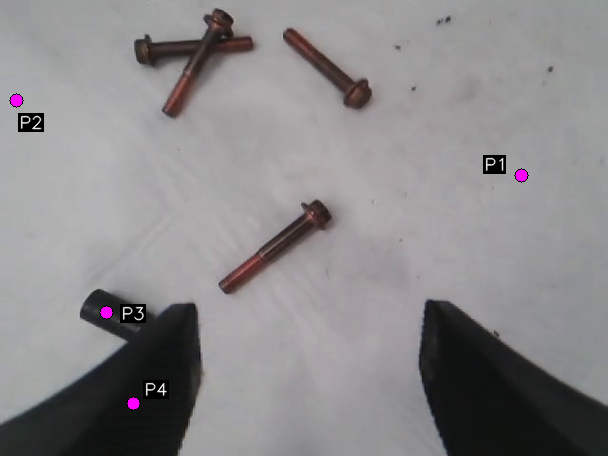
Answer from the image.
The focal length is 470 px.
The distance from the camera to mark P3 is 243 millimetres.
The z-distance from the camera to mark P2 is 291 millimetres.
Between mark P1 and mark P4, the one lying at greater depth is mark P1.
